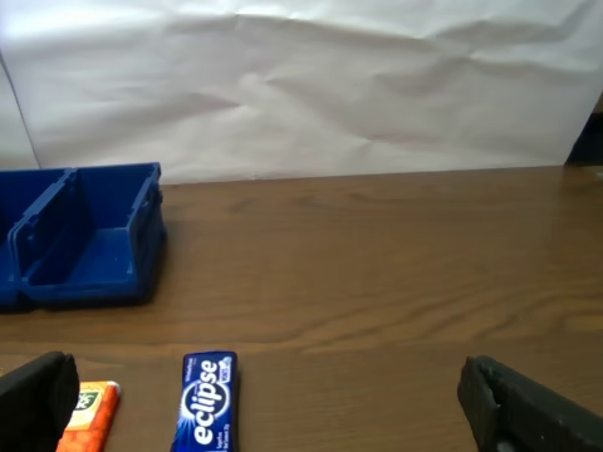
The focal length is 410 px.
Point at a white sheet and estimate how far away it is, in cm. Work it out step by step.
Pixel: (300, 87)
Edge pixels: (19, 91), (602, 91)
Apparent size = 602 − 19 = 583 px
True size ≈ 81.1 cm
Depth = focal length × true size / apparent size = 410 × 81.1 / 583 = 57.0 cm
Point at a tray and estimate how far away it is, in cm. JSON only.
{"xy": [145, 226], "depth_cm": 38.6}
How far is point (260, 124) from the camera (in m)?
0.578
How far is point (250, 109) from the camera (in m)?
0.566
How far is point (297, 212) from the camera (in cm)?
52.8
